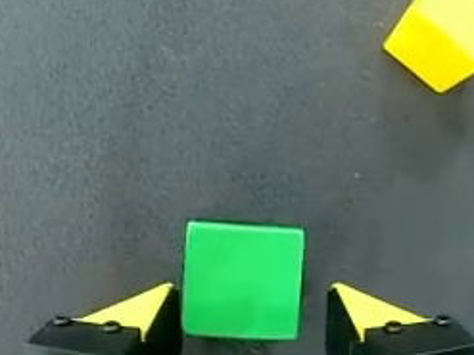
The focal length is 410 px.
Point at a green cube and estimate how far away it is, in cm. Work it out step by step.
Position in the image: (240, 267)
Opposite edges: (185, 277), (300, 285)
Apparent span = √((300 - 185)² + (285 - 277)²) = 115 px
Physical span ≈ 2.9 cm
Depth = focal length · physical span / apparent span = 410 · 2.9 / 115 = 10.3 cm
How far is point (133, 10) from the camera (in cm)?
13.9
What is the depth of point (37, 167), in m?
0.123
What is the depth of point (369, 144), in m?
0.141
